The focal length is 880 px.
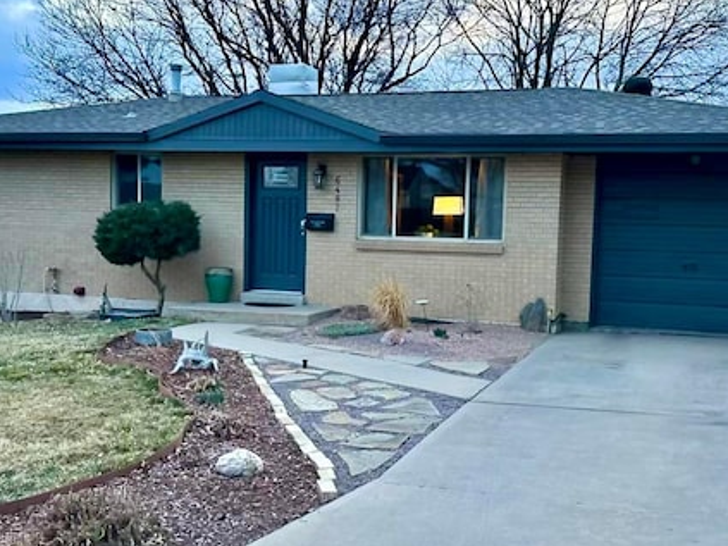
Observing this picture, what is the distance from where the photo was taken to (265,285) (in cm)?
1302

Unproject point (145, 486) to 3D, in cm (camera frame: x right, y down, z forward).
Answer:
(-121, 118, 482)

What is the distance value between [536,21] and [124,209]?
18106mm

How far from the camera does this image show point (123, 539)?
12.7ft

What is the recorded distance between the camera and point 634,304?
1182 cm

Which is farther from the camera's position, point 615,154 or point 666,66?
point 666,66

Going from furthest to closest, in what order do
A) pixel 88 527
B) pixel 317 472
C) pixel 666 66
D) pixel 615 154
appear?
pixel 666 66, pixel 615 154, pixel 317 472, pixel 88 527

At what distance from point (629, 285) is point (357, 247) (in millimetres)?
3712

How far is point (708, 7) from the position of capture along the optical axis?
25533 mm

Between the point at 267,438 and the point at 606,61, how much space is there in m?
23.6

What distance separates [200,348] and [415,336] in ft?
9.99

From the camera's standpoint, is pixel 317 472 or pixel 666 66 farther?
pixel 666 66

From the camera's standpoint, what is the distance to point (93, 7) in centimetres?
2735

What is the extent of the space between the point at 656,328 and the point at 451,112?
14.1 ft

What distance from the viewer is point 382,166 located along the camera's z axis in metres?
12.3

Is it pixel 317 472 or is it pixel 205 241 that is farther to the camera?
pixel 205 241

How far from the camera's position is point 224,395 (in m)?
6.97

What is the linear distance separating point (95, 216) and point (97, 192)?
373 millimetres

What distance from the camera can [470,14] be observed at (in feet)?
88.7

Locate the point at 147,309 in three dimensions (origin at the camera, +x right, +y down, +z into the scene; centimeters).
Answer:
(-324, 54, 1312)

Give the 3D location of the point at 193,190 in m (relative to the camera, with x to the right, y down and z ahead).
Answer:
(-2.56, -1.24, 13.22)

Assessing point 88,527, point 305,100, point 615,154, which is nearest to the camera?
point 88,527

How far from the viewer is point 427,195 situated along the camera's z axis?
478 inches
